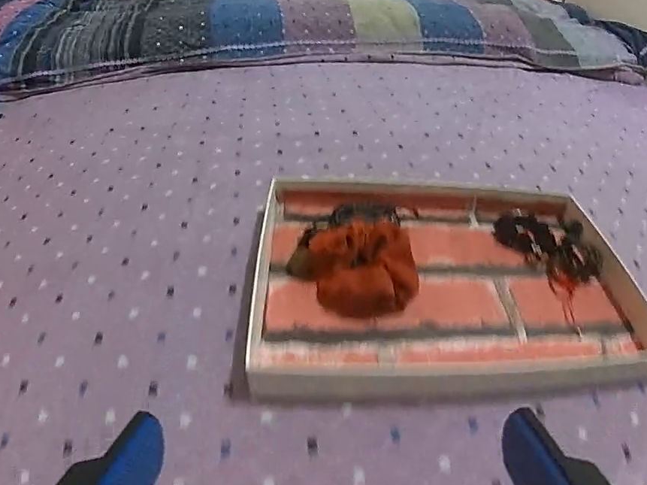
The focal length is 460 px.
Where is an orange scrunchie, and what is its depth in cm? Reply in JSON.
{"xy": [360, 265], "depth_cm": 35.9}
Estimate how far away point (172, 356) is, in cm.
32.6
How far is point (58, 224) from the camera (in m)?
0.46
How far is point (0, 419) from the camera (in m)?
0.26
